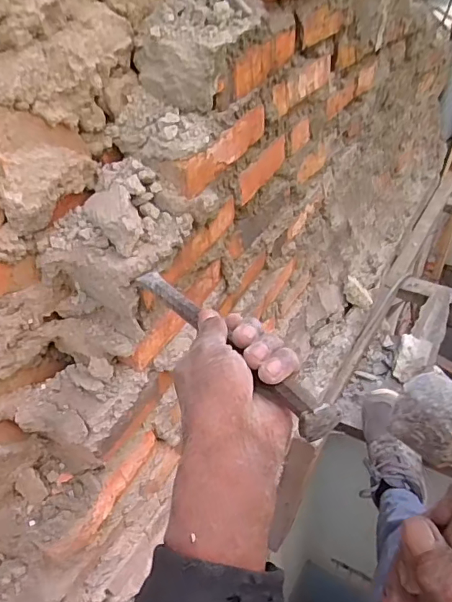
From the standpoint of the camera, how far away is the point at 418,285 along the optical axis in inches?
53.98

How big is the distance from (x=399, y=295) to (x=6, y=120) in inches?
46.12

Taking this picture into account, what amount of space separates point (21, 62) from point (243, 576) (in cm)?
42.1

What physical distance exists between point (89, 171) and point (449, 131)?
142.5 centimetres

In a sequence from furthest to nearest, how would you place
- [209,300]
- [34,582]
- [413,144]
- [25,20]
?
[413,144], [209,300], [34,582], [25,20]

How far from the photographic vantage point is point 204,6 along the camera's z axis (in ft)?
1.728

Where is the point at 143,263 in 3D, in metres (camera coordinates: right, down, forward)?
(-0.080, -0.035, 0.496)

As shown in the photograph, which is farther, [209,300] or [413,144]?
[413,144]

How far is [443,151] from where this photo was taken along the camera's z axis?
1.589m

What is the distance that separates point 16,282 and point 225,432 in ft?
1.001

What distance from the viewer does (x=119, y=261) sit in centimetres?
49.5

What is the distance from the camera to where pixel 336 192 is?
937 mm

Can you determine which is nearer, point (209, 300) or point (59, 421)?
point (59, 421)

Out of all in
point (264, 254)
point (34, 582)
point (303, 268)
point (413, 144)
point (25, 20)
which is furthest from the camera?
point (413, 144)

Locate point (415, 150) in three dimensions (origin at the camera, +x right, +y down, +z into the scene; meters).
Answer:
(0.505, -0.395, 1.356)

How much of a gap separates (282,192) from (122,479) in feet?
1.485

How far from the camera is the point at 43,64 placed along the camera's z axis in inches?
17.57

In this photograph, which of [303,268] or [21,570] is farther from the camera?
[303,268]

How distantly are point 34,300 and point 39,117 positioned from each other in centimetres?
16.9

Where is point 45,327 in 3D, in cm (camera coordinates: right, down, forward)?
(-18.9, 3.0, 52.8)

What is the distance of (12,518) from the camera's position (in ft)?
1.712

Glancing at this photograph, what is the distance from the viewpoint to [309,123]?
0.759 meters

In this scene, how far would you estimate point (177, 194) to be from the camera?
52.5 centimetres
